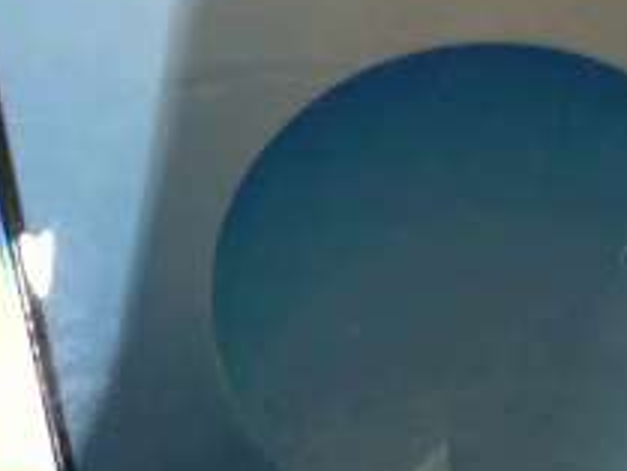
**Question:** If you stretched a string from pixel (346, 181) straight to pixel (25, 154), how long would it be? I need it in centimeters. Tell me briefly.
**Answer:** It's about 2.4 cm.

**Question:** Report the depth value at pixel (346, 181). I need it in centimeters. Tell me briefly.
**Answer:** 7.4 cm, roughly.

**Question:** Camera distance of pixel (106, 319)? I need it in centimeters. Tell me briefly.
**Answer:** 8.2 cm from the camera.

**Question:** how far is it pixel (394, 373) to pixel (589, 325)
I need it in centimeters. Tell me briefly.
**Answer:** Around 1.6 cm.

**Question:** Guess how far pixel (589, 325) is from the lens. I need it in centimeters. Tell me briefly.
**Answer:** Estimated at 7.4 cm.

